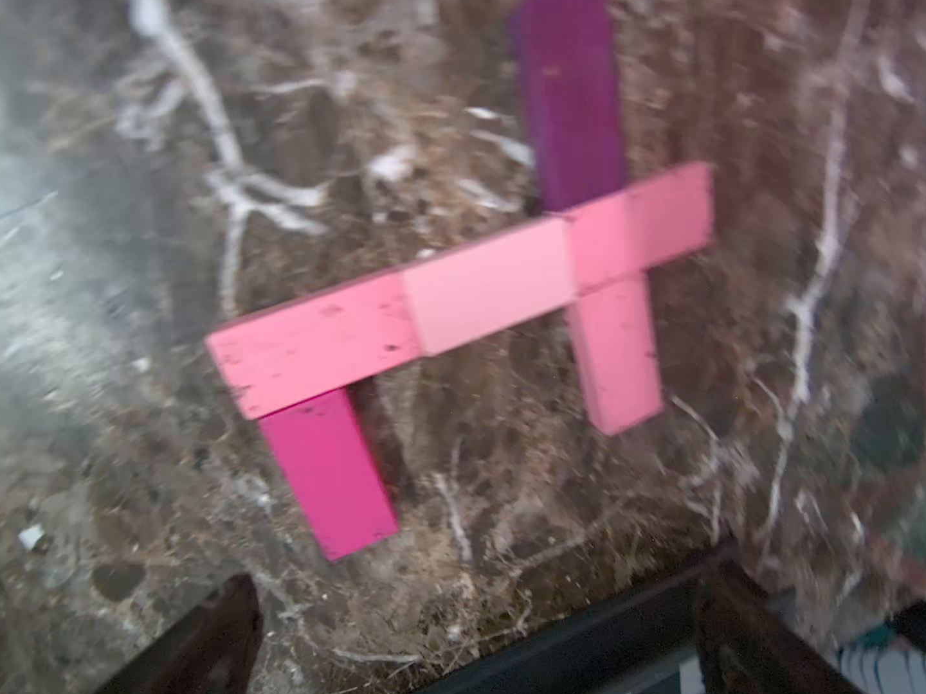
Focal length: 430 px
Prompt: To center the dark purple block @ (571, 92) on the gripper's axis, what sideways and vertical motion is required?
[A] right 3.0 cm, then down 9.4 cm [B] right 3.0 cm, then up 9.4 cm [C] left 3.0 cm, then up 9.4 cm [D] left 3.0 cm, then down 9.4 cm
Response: B

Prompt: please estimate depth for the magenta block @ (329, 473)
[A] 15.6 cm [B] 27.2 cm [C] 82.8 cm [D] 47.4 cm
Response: A

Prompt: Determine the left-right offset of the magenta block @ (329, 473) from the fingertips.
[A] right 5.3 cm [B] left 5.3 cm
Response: B

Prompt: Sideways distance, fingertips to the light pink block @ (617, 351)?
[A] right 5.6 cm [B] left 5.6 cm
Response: A

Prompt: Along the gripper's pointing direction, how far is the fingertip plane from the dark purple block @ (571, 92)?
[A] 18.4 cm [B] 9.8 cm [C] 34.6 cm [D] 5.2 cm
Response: B

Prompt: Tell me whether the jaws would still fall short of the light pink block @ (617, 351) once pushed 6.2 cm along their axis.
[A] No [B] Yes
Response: B

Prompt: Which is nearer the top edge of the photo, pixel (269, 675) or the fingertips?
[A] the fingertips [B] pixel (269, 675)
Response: A

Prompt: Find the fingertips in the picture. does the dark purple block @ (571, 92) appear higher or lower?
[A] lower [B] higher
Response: B

